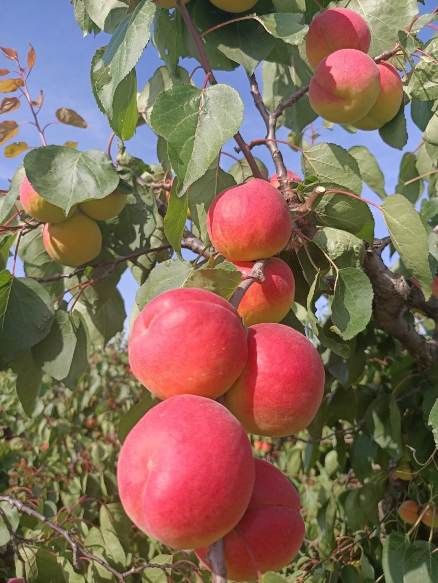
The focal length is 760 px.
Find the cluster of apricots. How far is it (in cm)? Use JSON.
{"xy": [252, 386], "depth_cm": 32.5}
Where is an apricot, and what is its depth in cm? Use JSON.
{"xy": [186, 472], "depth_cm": 27.7}
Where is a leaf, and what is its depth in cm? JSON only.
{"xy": [196, 126], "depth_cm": 41.4}
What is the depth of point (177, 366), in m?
0.311
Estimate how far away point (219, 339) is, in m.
0.311
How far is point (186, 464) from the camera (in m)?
0.277
